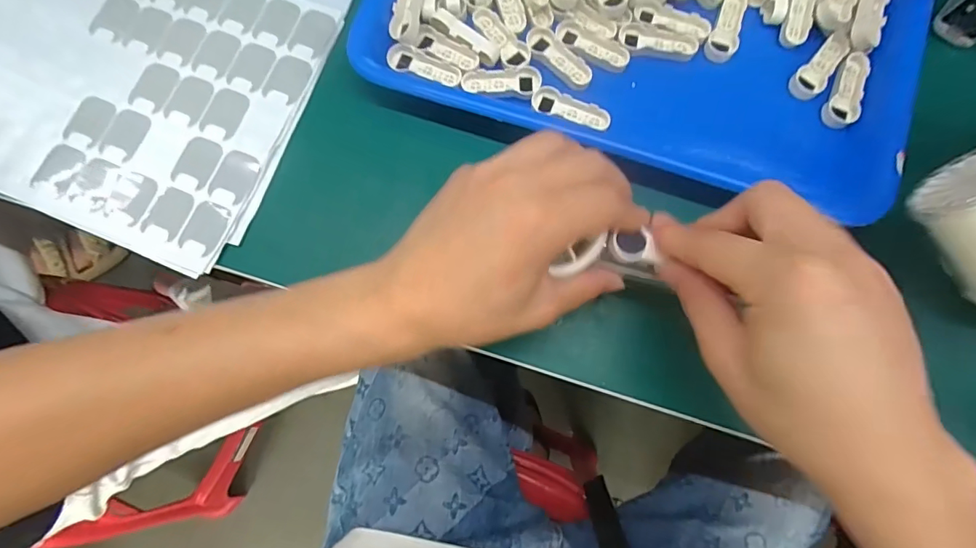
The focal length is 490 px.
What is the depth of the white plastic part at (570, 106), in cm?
31.0
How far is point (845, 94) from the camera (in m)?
0.310
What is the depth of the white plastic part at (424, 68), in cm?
31.9
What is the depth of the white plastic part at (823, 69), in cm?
31.8
